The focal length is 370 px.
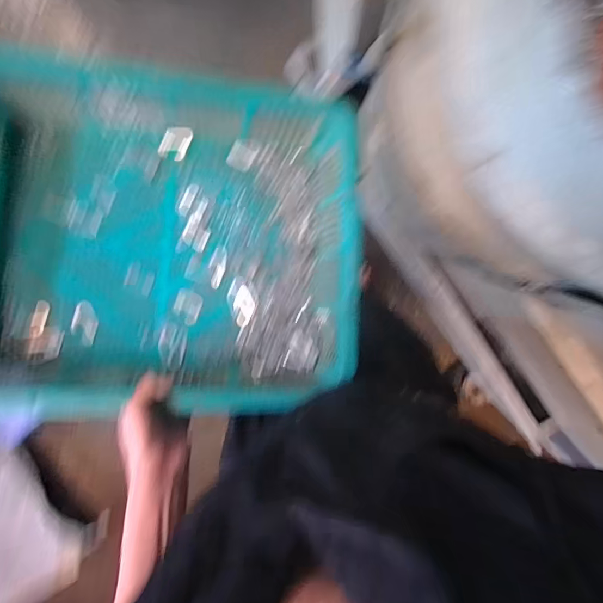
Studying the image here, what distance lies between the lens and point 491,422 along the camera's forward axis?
4.127ft

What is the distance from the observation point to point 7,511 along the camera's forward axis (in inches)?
57.38

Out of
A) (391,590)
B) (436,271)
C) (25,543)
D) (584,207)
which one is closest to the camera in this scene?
(391,590)

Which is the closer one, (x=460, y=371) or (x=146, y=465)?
(x=146, y=465)

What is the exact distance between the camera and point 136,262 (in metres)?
0.507

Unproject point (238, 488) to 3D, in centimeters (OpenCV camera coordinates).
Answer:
(-4.4, 12.5, 26.9)

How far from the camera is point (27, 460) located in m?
1.410

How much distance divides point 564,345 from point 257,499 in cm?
52.9

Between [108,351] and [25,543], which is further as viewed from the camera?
[25,543]

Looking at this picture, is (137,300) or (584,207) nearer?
(584,207)

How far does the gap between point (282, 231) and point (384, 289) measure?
2.579 feet

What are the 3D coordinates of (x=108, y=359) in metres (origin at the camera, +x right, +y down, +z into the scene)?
(-0.255, 0.073, 0.498)

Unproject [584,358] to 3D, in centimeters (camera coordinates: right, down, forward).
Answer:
(41.0, 7.8, 56.5)

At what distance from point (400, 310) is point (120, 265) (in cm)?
96.9

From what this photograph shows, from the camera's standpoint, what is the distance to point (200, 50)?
1.424 m

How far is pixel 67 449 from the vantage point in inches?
58.24

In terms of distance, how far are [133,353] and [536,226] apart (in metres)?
0.495

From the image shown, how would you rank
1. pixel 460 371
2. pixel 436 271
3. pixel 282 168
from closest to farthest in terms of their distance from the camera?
pixel 282 168
pixel 436 271
pixel 460 371

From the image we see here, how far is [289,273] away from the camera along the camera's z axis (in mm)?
552

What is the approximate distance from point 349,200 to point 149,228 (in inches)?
10.95

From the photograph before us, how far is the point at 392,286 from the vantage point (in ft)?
4.160

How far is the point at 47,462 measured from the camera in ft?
4.767

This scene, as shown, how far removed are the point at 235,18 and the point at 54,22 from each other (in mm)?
661
